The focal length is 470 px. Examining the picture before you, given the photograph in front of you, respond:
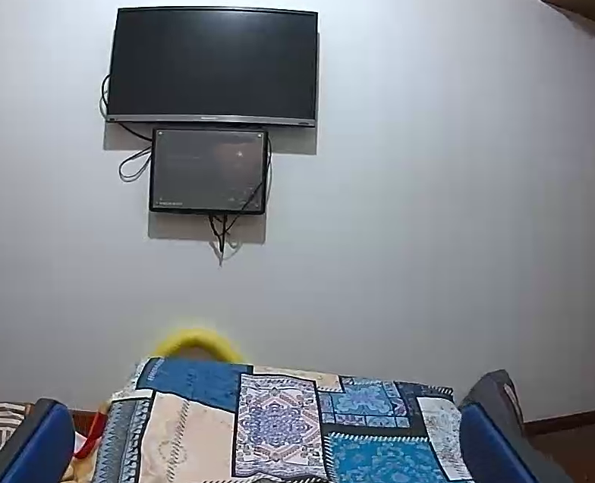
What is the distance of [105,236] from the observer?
1.561 meters

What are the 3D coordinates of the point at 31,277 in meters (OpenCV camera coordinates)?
(-0.983, 0.124, 1.526)

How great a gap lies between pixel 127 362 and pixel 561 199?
1.896m

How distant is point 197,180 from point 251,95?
0.343 metres

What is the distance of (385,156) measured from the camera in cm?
167.7

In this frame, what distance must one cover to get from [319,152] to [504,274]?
35.35 inches

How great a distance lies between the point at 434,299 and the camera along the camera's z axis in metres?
1.740

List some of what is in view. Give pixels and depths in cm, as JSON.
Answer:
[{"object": "blue patchwork cloth", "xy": [266, 459], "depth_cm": 76.2}]

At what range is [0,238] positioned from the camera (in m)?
1.497

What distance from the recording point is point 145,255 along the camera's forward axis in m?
1.586

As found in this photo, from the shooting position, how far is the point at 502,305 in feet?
5.861

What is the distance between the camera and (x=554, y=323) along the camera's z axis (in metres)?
1.835

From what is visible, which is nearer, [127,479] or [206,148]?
[127,479]

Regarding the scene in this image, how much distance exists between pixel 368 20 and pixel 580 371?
1835mm

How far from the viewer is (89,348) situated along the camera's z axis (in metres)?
1.575

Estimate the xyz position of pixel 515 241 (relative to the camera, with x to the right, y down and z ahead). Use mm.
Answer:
(899, -11, 1774)

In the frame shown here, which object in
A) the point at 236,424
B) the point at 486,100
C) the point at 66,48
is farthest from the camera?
the point at 486,100

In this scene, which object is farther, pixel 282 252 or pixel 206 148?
pixel 282 252
